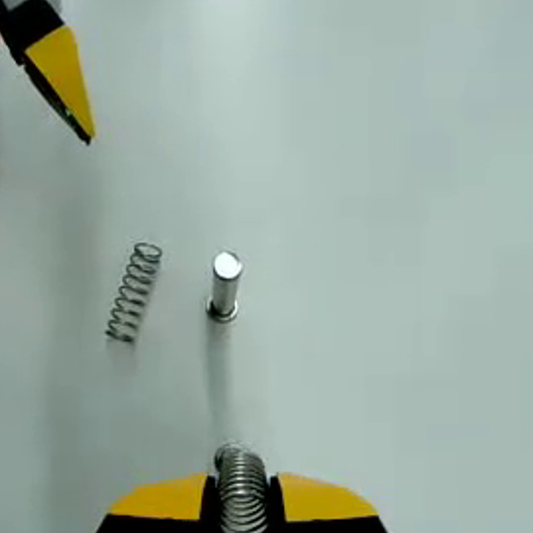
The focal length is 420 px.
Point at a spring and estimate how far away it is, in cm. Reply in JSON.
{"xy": [147, 255], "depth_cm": 21.9}
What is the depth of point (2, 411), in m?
0.185
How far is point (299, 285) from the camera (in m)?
0.226
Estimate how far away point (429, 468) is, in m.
0.195
